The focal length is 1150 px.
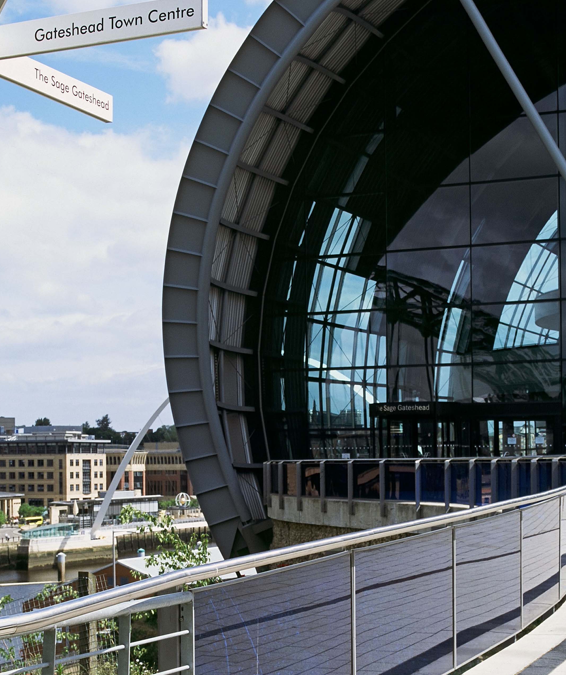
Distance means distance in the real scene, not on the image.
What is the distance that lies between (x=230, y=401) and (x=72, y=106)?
94.3 feet

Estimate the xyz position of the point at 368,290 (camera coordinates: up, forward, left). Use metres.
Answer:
(1.35, 33.26, -2.47)

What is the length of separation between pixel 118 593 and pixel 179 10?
214 cm

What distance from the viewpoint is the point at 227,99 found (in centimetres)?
3114

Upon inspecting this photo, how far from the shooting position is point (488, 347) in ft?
104

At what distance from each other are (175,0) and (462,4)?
30564 mm

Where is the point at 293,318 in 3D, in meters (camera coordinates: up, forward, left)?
(0.56, 33.96, -0.32)

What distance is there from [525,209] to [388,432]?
24.0 ft

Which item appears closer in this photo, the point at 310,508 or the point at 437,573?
the point at 437,573

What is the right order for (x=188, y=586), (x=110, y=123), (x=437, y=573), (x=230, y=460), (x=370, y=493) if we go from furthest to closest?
(x=230, y=460), (x=370, y=493), (x=188, y=586), (x=437, y=573), (x=110, y=123)

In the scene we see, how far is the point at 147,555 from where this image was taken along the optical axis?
19022 millimetres

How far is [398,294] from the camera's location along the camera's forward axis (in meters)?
32.9

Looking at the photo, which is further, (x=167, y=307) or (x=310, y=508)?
(x=167, y=307)

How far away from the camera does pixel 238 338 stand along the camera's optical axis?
33.8 meters

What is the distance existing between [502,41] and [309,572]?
30019 mm

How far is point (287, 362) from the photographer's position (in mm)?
33825

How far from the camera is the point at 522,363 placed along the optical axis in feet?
103

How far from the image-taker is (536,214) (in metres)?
32.1

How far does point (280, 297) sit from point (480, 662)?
26.1m

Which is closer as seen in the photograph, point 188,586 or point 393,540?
point 393,540

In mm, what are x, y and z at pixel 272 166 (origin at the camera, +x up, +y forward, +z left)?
(4976, 33867, 310)

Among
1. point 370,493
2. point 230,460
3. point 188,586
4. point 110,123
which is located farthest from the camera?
point 230,460

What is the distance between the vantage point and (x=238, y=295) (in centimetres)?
3375
